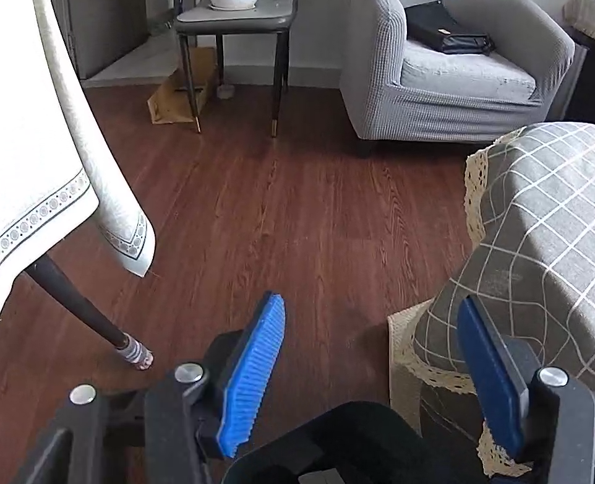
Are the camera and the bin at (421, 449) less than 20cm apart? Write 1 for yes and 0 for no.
0
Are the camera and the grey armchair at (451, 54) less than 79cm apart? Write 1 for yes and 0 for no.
0
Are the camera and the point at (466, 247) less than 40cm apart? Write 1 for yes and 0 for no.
0
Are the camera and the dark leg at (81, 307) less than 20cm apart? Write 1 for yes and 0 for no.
0
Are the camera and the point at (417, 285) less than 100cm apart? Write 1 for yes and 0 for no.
1
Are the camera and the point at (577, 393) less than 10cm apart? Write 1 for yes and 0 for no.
1
